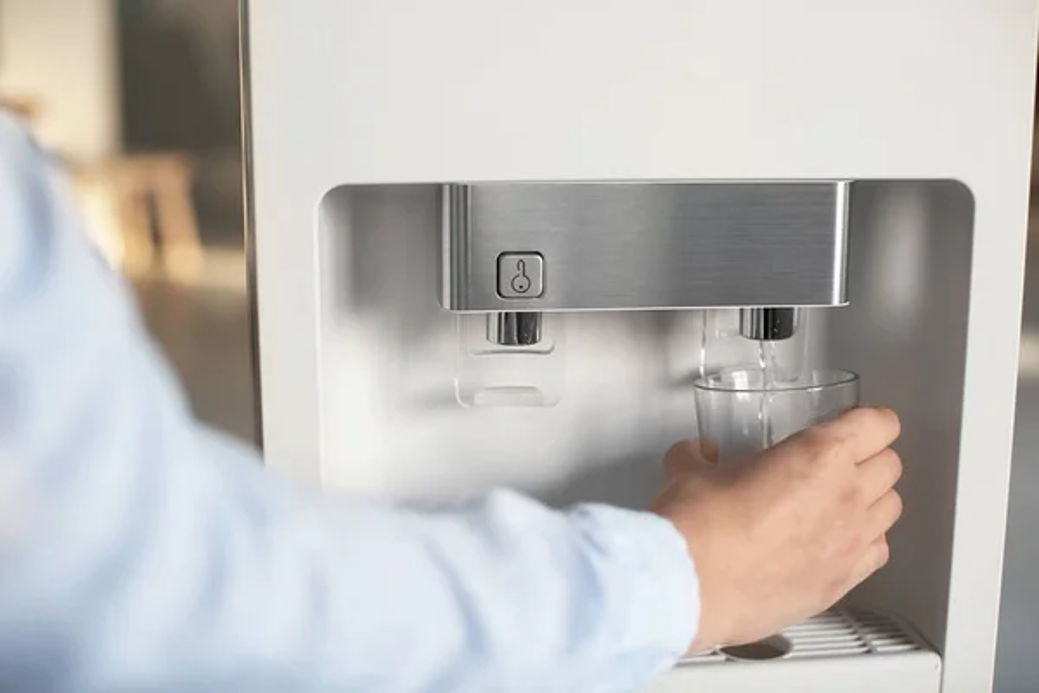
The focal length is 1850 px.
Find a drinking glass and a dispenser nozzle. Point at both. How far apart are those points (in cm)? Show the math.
Drinking glass: at (766, 408), depth ≈ 92.7 cm
Dispenser nozzle: at (769, 323), depth ≈ 91.0 cm
Gap in the image plane ≈ 4.2 cm
Depth gap = 92.7 - 91.0 = 1.7 cm
Total distance = sqrt(gap in the image plane^2 + depth gap^2) = sqrt(4.2^2 + 1.7^2) = 4.5 cm
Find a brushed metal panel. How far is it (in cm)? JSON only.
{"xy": [650, 245], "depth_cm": 86.3}
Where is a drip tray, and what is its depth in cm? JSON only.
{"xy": [825, 640], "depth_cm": 94.4}
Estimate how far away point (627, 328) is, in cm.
95.6
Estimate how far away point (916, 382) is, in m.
0.93
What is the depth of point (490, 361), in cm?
94.5
